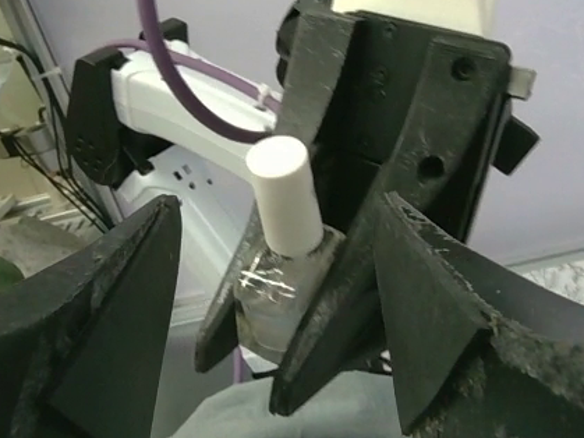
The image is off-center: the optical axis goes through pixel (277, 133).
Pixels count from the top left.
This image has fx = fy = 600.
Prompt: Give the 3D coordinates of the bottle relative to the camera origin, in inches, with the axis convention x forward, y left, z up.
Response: (6.5, -0.1, -1.5)

